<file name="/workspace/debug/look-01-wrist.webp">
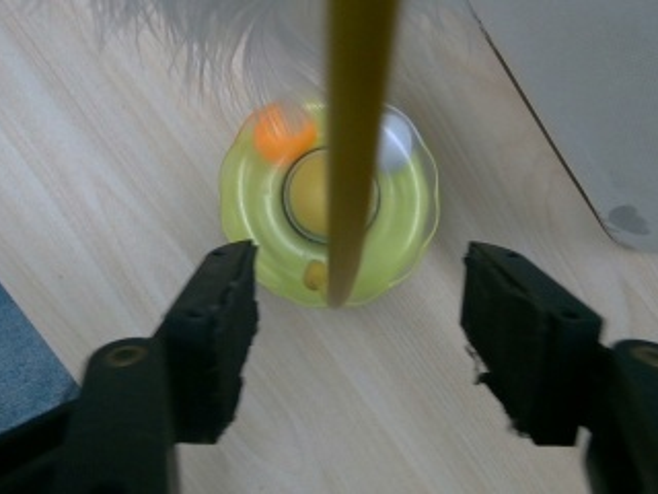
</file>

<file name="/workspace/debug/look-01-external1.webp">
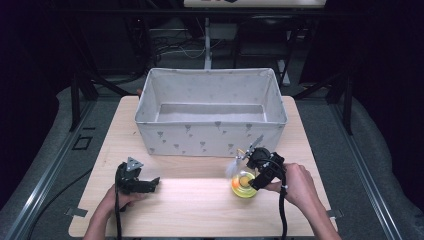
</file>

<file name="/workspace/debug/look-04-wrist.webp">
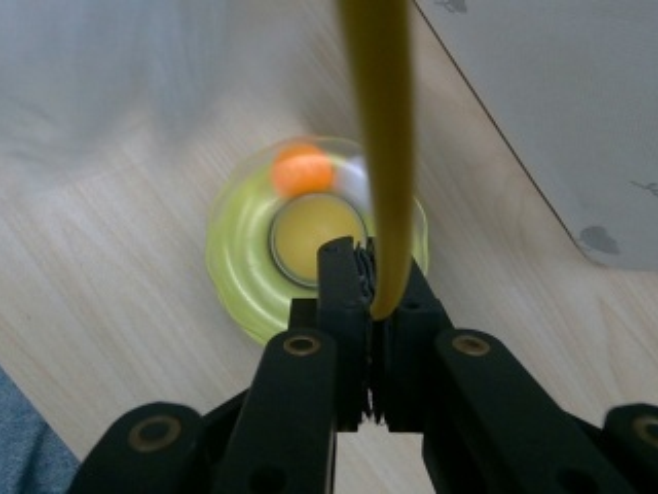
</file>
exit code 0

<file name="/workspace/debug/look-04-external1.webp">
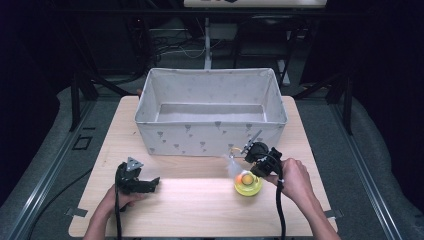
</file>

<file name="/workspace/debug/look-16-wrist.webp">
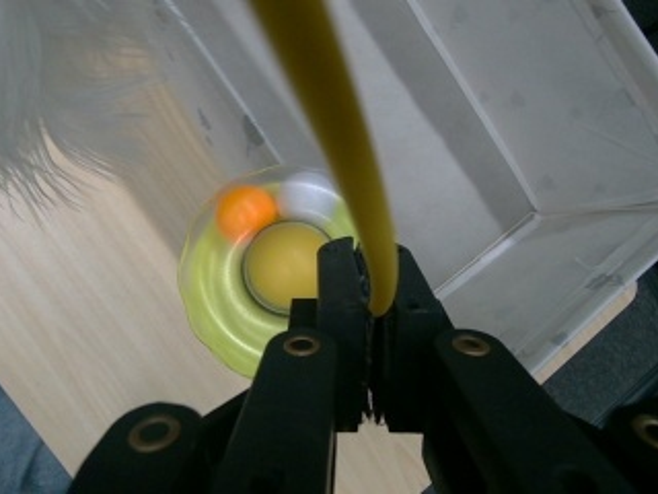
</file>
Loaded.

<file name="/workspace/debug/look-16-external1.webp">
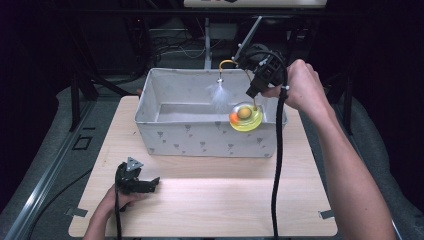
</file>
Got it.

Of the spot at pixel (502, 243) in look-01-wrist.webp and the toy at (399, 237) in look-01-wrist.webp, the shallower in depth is the toy at (399, 237) in look-01-wrist.webp.
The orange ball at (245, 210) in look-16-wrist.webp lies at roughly 16 cm from the camera.
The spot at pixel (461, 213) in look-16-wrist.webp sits 48 cm from the camera.
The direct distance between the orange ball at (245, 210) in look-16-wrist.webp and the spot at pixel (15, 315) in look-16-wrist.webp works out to 34 cm.
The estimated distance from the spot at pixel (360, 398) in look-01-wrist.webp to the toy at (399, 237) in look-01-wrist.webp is 10 cm.
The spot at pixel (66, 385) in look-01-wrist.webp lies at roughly 23 cm from the camera.
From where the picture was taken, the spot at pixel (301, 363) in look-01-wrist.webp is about 22 cm away.
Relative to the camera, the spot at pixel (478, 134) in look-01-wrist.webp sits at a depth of 23 cm.
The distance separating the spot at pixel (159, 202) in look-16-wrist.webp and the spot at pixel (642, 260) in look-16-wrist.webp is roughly 40 cm.
